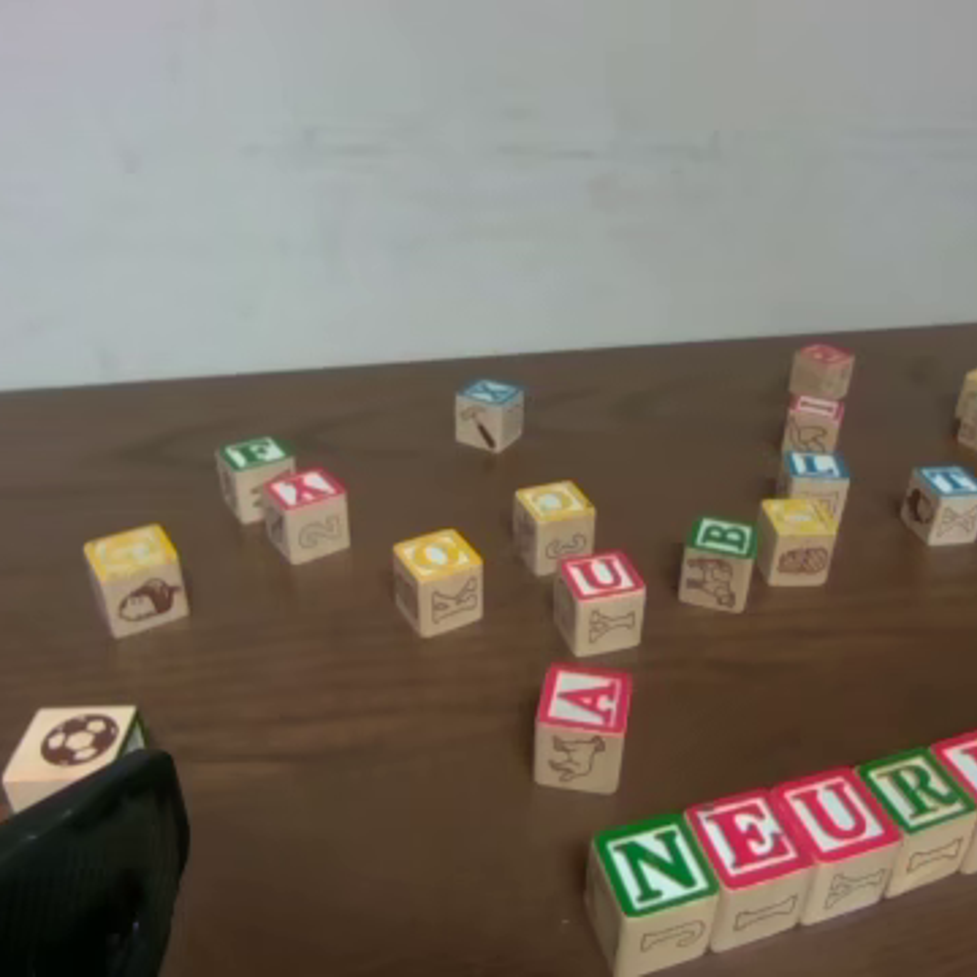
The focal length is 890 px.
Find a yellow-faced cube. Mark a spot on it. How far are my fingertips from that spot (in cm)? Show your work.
Where the fingertips would meet: pixel (581, 802), depth ≈ 9.5 cm
Yellow-faced cube: pixel (549, 506), depth ≈ 41.0 cm
Ahead = object depth - fingertip depth = 41.0 - 9.5 = 31.5 cm
Right of the fingertips ≈ -1.8 cm
Down from the fingertips ≈ -2.7 cm
Distance = sqrt(ahead^2 + right^2 + down^2) = sqrt(31.5^2 + (-1.8)^2 + (-2.7)^2) = 31.7 cm
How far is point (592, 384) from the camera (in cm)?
60.7
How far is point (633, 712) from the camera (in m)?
0.342
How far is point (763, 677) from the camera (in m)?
0.364
